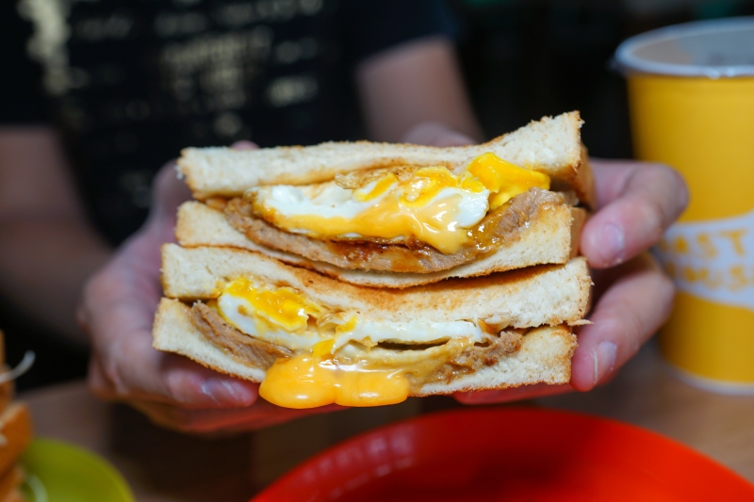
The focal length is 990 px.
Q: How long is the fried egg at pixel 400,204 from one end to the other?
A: Around 82 millimeters
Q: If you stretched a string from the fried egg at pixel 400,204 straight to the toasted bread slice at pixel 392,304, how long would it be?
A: Around 29 millimeters
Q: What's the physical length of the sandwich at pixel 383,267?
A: Around 117 millimeters
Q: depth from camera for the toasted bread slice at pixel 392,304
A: Around 282 millimeters
